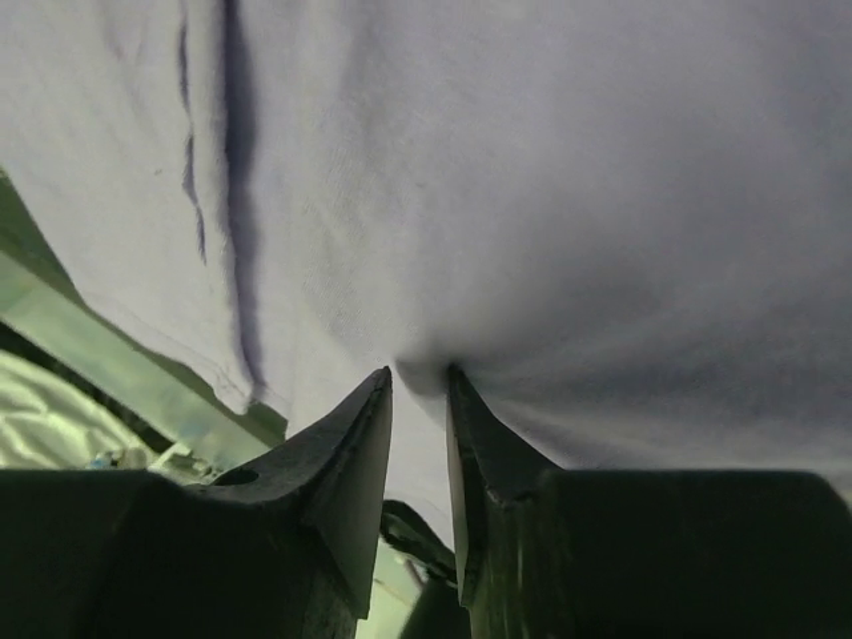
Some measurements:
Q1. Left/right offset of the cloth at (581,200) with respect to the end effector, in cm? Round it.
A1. 3 cm right

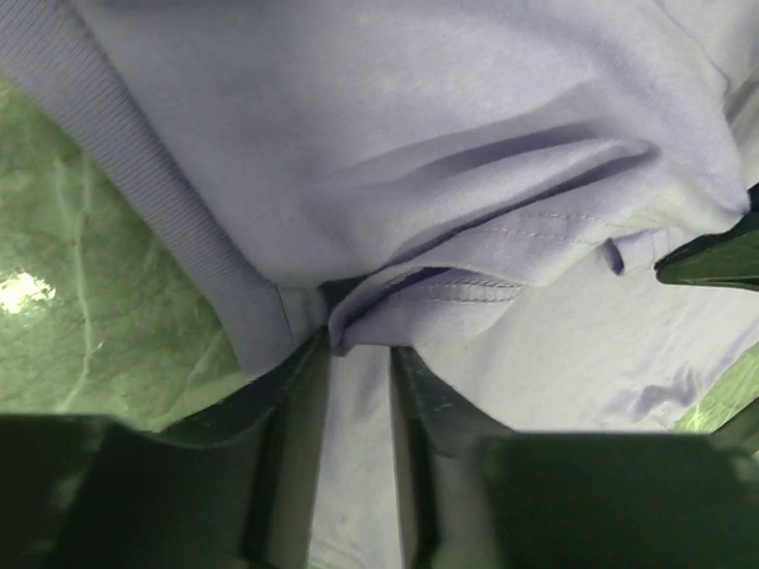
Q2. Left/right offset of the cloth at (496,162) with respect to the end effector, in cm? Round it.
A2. 4 cm right

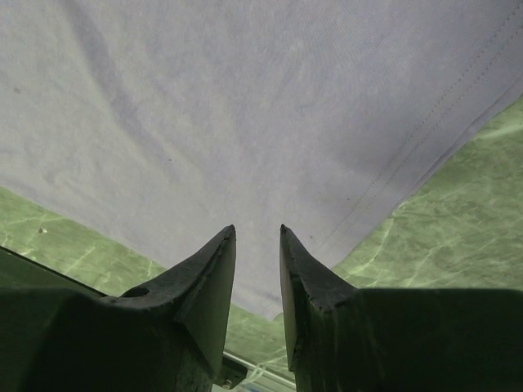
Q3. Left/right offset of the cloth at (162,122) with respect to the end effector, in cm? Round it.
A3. 6 cm left

